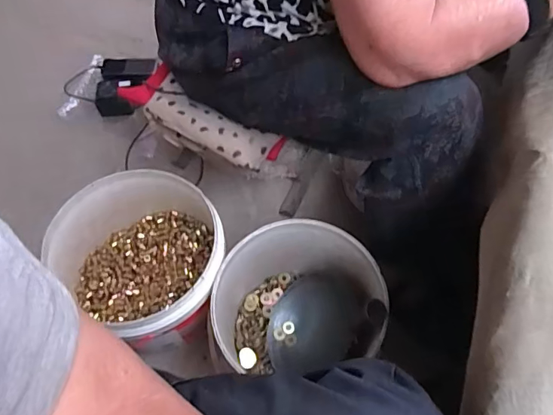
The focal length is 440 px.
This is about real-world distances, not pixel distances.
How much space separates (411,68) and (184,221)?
474 millimetres

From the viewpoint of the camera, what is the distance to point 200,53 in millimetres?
587

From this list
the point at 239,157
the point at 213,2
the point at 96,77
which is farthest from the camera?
the point at 96,77

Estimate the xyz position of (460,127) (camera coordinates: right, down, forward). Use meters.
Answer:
(0.189, -0.082, 0.444)

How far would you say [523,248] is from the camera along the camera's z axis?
31.8 centimetres

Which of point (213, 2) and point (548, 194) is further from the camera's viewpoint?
point (213, 2)

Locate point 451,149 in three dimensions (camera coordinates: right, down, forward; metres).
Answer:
(0.181, -0.060, 0.448)

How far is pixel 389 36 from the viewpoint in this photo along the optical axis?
417 millimetres

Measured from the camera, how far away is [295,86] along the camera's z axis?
51.3 cm

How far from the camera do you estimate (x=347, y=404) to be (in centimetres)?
27.0

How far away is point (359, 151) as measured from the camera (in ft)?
1.718

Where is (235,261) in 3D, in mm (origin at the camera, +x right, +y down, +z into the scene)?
(-59, 79, 644)

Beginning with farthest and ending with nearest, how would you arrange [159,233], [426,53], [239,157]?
[159,233], [239,157], [426,53]

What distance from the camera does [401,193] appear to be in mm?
500

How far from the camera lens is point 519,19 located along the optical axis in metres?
0.397

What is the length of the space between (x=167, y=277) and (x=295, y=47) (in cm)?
40.3

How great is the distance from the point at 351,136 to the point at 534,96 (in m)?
0.188

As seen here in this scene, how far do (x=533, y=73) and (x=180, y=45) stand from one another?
0.433m

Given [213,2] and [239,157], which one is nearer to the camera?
[213,2]

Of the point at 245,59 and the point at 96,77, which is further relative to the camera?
the point at 96,77

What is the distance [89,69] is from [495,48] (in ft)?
3.151

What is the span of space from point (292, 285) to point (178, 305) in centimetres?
23.9

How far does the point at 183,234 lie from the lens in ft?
2.497
